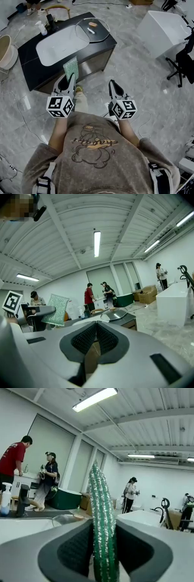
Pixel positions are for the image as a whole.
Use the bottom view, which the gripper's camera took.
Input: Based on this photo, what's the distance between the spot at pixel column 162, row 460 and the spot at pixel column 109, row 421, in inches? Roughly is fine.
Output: 110 inches
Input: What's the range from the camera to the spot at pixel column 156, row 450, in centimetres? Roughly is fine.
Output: 309 centimetres
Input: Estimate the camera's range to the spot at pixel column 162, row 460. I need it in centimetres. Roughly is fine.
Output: 360 centimetres
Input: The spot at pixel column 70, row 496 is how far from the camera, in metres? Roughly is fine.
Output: 3.05 metres
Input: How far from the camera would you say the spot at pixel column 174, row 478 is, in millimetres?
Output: 3605 millimetres
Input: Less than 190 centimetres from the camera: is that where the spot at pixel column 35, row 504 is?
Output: yes
